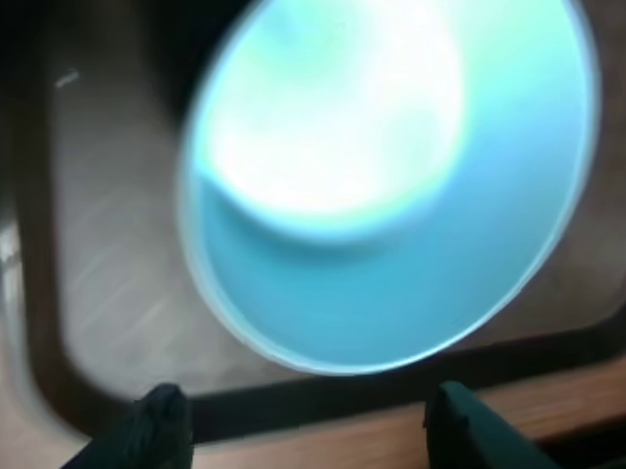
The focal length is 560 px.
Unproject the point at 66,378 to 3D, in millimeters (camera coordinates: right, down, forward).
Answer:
(-78, 45, 176)

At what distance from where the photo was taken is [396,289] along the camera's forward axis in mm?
188

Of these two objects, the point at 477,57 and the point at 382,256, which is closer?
the point at 477,57

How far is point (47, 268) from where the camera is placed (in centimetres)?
16.0

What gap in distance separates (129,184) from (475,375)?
0.169 meters

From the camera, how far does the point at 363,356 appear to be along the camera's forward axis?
16.5 cm

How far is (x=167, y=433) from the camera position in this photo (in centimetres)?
8.3

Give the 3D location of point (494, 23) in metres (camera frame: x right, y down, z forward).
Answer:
(0.050, -0.059, 0.154)

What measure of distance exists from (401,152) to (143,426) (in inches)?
5.51

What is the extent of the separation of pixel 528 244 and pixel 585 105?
0.045 m

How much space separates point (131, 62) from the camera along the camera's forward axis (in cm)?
15.0

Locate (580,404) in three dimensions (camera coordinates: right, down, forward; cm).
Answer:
(14.7, 9.4, 31.3)

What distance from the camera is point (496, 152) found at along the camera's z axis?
184mm

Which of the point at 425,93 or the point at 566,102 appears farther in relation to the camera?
the point at 425,93

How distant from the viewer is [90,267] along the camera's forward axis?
0.551 ft

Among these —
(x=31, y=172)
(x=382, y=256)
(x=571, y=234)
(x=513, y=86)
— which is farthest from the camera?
(x=571, y=234)

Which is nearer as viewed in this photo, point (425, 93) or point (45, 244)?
point (45, 244)

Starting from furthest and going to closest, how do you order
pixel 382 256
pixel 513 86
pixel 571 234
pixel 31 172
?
pixel 571 234 > pixel 382 256 > pixel 513 86 > pixel 31 172

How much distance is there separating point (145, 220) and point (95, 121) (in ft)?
0.109

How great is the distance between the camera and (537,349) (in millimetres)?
266

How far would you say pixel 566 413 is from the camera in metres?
0.310
